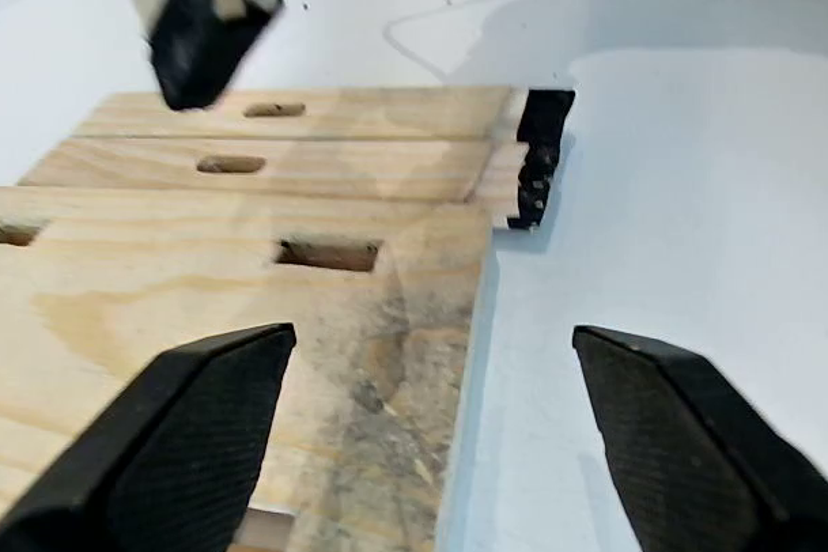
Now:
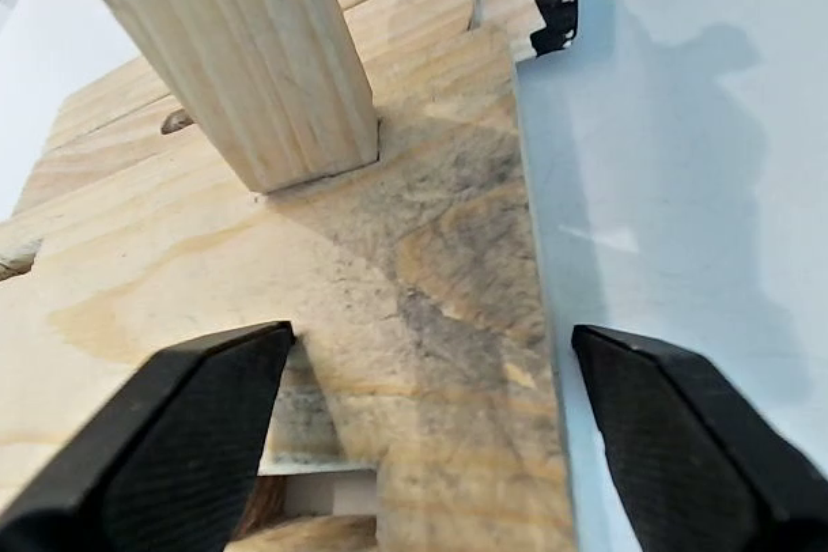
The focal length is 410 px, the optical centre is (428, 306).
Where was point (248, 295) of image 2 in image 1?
hidden
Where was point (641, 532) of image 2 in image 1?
on the gripper
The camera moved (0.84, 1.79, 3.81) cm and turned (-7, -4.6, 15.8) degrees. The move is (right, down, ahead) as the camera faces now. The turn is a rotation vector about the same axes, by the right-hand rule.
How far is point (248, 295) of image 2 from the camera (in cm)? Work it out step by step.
Same point in image 1: hidden, so can't triangulate
Depth by eye ≈ 11.2 cm
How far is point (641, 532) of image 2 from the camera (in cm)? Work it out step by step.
Same point in image 1: it moves with the camera, so can't triangulate
Depth by eye ≈ 7.1 cm
